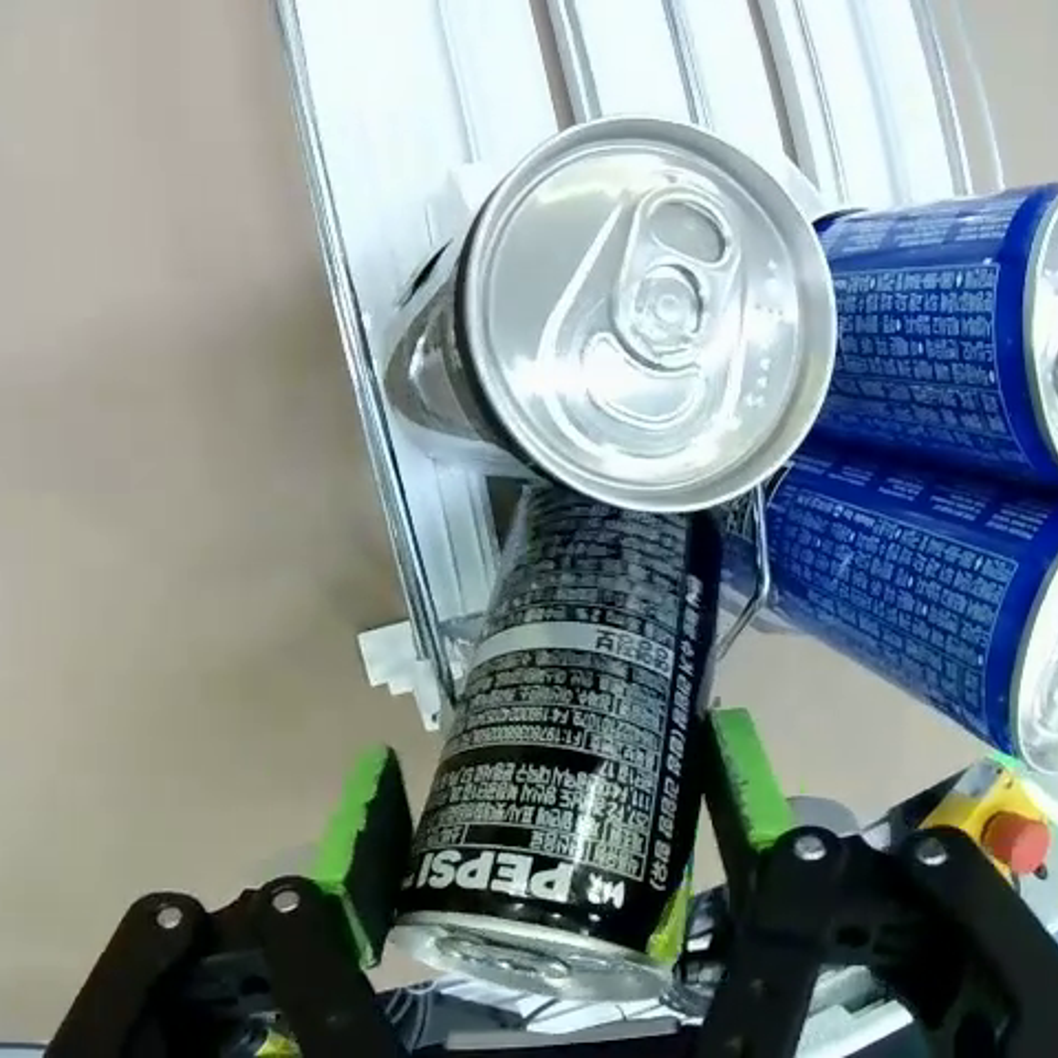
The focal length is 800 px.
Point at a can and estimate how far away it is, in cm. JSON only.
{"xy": [554, 838], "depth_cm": 11.0}
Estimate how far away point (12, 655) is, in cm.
20.8
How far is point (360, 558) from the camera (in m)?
0.225
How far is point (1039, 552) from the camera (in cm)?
10.8
